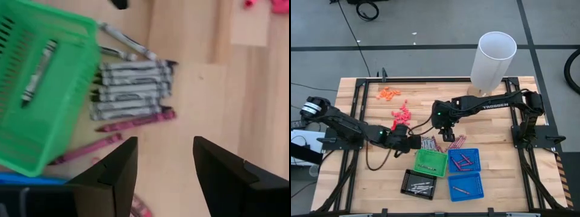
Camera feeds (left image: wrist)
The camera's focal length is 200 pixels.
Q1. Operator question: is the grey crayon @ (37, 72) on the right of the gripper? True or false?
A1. False.

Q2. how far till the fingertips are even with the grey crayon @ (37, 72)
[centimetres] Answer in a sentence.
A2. For the fingertips to be even with the grey crayon @ (37, 72), the arm must advance 13.8 cm.

